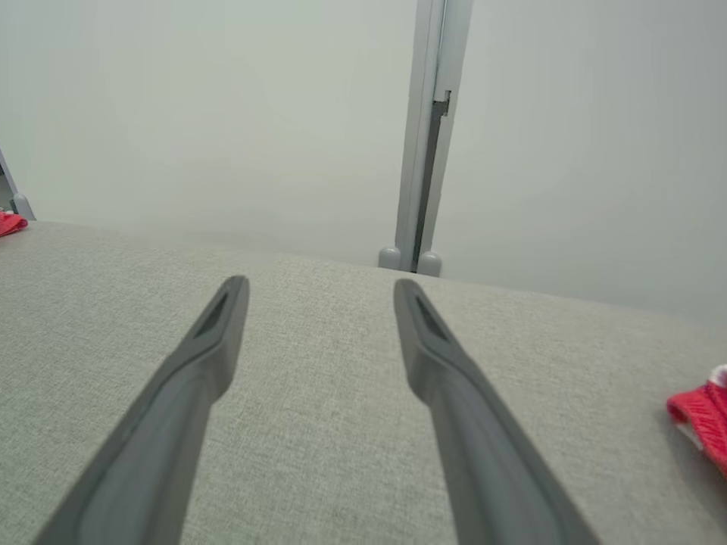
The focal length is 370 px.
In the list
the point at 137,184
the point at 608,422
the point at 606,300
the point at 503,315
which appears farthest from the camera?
the point at 137,184

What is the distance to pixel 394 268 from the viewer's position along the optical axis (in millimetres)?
664

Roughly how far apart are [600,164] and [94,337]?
621 mm

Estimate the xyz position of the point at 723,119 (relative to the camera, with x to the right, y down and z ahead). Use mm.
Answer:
(440, -188, 471)

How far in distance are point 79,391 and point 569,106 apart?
1.993ft

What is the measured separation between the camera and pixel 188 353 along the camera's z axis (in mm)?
74

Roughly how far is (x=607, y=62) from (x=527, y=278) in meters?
0.316

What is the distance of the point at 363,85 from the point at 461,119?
5.99 inches

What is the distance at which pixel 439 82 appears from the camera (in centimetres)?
52.6

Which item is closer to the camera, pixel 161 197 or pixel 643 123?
pixel 643 123

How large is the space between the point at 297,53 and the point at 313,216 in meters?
0.260

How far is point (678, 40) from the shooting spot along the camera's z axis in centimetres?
44.3

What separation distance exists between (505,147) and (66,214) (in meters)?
0.976

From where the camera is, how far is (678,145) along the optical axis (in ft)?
1.628

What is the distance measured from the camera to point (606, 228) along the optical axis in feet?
1.863

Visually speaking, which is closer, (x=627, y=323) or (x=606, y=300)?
(x=627, y=323)

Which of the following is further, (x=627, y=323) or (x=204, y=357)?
(x=627, y=323)

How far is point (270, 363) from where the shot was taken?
0.247m

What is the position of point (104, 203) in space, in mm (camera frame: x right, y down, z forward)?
(-592, -158, 781)

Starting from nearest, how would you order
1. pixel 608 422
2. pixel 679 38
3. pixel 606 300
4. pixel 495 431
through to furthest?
pixel 495 431, pixel 608 422, pixel 679 38, pixel 606 300

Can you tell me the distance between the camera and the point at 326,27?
0.516m

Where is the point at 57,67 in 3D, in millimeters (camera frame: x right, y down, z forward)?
(-595, -401, 640)

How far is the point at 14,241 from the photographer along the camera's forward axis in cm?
39.5
